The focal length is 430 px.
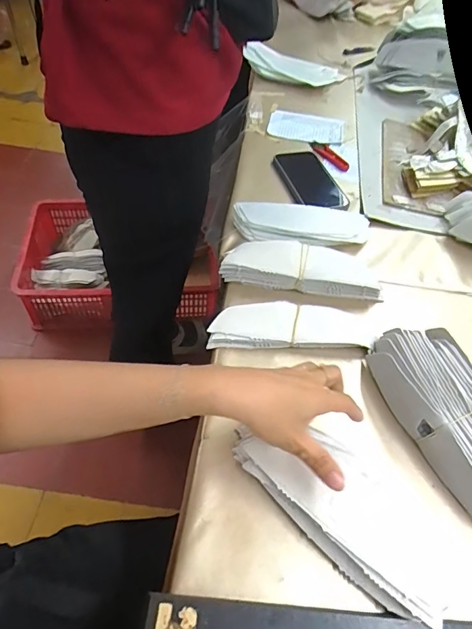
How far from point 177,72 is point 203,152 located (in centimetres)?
9.7

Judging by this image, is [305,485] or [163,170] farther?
[163,170]

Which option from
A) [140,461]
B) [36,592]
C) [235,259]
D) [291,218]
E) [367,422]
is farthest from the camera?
[140,461]

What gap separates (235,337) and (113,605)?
30.3 cm

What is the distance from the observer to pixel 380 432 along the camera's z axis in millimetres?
454

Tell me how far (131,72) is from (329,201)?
36.8 cm

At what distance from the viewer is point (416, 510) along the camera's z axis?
0.406 meters

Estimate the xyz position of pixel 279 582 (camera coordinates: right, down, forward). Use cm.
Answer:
(3.8, 23.1, 36.7)

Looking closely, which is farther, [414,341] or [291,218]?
[291,218]

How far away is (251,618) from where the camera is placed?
337 mm

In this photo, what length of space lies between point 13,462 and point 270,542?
37.34 inches

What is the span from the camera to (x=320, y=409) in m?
0.360

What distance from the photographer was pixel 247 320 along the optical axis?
20.51 inches

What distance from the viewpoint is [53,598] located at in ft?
1.257

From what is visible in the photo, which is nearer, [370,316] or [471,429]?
[471,429]

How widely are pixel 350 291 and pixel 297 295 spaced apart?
0.225ft

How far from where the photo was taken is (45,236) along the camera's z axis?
4.874 ft

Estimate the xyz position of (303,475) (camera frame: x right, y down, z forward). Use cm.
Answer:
(6.0, 14.3, 37.9)

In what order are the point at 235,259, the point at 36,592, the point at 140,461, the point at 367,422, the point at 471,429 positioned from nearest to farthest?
1. the point at 36,592
2. the point at 471,429
3. the point at 367,422
4. the point at 235,259
5. the point at 140,461

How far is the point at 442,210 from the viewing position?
69.3 cm

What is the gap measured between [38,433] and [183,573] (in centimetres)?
17.2

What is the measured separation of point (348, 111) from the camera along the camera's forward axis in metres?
0.883

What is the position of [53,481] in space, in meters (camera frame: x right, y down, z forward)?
(-0.473, 0.433, 1.105)
